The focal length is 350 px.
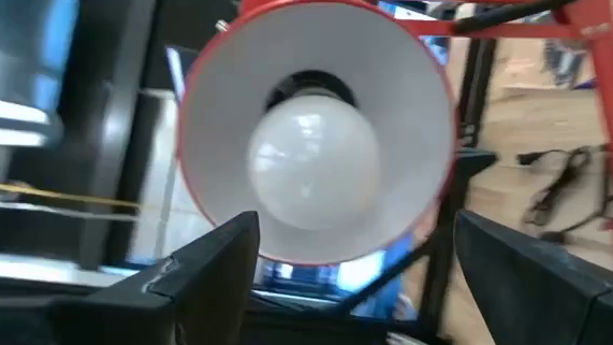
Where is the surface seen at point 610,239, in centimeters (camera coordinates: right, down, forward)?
(37.5, 8.2, 40.7)

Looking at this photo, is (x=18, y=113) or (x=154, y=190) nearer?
(x=18, y=113)

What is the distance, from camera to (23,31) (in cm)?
244.9

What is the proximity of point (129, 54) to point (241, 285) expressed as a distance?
362.2cm

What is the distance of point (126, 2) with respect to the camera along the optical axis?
315.2 centimetres

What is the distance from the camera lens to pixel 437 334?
71.2 cm

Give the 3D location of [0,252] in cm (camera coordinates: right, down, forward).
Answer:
(-261.0, 67.7, 310.8)

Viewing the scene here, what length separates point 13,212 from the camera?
311.2 cm

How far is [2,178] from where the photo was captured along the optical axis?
3.015m

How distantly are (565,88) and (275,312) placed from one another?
614mm

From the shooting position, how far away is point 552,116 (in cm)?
52.4

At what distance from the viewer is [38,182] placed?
122.65 inches

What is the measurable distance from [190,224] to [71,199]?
107.8cm

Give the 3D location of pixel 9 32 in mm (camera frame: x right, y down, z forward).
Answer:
(-1926, -907, 2332)

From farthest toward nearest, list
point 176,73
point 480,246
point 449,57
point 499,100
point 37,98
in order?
1. point 37,98
2. point 176,73
3. point 449,57
4. point 499,100
5. point 480,246

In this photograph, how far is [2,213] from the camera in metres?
3.102

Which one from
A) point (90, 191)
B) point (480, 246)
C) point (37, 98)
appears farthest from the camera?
point (90, 191)

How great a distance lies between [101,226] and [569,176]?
11.478 feet

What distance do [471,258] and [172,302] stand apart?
7.5cm

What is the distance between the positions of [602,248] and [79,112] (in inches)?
144.10

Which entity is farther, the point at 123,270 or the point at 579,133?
the point at 123,270

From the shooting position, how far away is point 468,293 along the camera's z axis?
2.121ft
